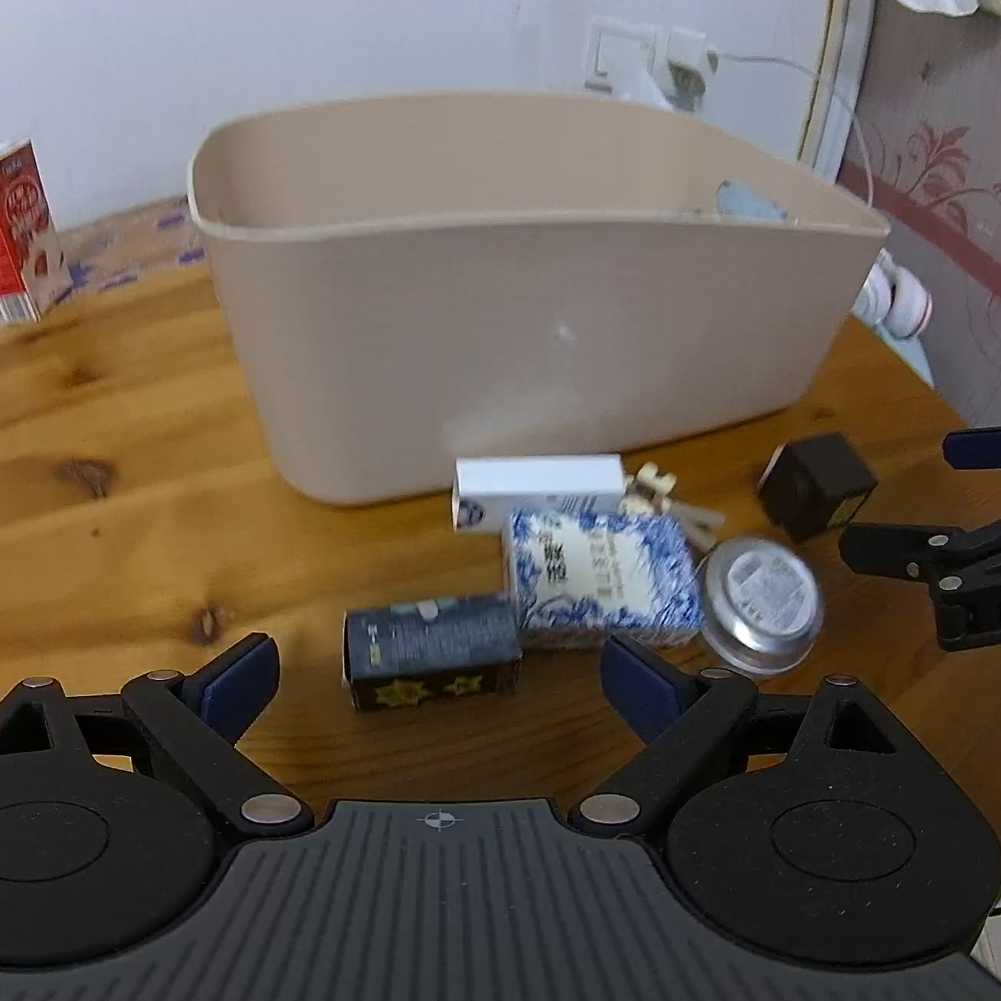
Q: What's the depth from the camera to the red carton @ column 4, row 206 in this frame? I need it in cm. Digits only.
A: 26
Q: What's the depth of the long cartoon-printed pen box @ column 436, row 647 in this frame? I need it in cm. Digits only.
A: 16
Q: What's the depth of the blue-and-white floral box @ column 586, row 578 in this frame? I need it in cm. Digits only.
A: 18
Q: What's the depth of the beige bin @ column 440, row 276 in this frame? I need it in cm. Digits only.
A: 14
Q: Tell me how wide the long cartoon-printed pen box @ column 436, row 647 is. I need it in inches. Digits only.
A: 1
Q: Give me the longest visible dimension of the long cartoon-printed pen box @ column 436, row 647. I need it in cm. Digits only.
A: 5
